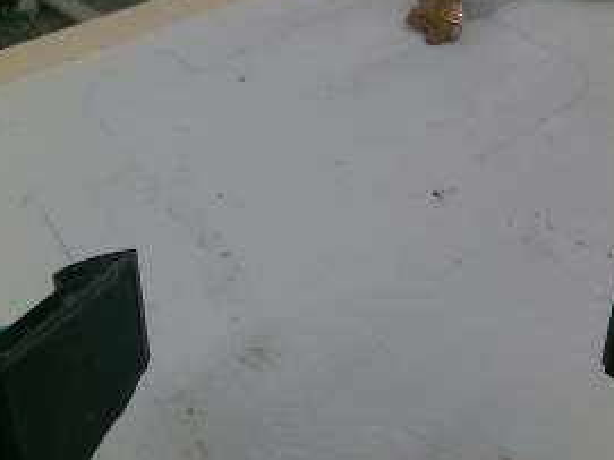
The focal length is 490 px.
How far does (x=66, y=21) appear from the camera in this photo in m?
1.584

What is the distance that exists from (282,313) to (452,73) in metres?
0.211

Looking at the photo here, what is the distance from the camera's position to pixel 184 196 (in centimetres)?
26.3

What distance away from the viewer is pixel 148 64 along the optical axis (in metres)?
0.343

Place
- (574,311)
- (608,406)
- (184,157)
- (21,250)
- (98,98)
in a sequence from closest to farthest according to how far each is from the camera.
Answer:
(608,406), (574,311), (21,250), (184,157), (98,98)

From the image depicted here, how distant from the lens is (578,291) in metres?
0.219

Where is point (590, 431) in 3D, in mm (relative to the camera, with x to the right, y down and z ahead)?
(108, 77, 180)

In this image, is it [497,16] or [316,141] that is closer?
[316,141]

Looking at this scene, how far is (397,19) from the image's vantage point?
14.73 inches

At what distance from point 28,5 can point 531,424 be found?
195.9cm

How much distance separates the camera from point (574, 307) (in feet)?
0.701

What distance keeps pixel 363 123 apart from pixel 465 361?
15.7cm

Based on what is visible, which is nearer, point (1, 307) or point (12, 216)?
point (1, 307)

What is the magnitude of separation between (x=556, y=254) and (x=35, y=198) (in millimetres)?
269

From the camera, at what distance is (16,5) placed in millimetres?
1655

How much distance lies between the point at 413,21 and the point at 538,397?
27.9cm

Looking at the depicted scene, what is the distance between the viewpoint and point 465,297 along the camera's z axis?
219mm

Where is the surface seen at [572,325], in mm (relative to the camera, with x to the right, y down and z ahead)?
(116, 42, 208)

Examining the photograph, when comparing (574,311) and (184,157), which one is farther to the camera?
(184,157)

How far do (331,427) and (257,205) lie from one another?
0.120 meters

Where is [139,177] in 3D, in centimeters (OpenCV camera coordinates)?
(-9.2, -2.8, 27.3)

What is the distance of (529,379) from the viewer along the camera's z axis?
0.635 feet

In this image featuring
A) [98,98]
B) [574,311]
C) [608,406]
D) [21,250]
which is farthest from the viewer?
[98,98]
